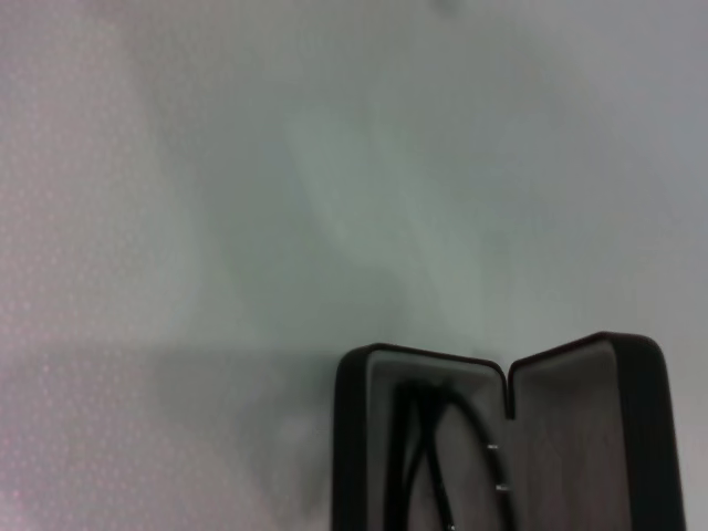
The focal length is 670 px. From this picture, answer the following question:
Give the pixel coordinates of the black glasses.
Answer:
[433,459]

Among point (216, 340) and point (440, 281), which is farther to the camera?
point (440, 281)

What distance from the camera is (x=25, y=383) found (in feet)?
0.515

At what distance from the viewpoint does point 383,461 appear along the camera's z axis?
0.188 m

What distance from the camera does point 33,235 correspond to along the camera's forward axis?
0.165 metres

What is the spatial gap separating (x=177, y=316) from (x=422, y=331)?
0.088 meters

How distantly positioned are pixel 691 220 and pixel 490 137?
0.522ft

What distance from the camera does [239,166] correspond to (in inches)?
8.06

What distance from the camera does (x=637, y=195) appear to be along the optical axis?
0.343 m

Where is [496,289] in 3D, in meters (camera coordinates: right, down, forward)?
(0.053, 0.009, 0.263)

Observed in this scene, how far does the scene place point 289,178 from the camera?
0.215 metres

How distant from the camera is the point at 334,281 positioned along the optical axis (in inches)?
8.53

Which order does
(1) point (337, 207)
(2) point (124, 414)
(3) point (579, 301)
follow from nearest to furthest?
(2) point (124, 414), (1) point (337, 207), (3) point (579, 301)

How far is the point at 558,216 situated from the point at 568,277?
28mm

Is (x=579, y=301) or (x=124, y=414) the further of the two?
(x=579, y=301)

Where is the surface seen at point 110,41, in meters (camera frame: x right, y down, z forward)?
(-0.070, -0.063, 0.188)

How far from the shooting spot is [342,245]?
0.222 meters

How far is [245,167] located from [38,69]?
0.199ft
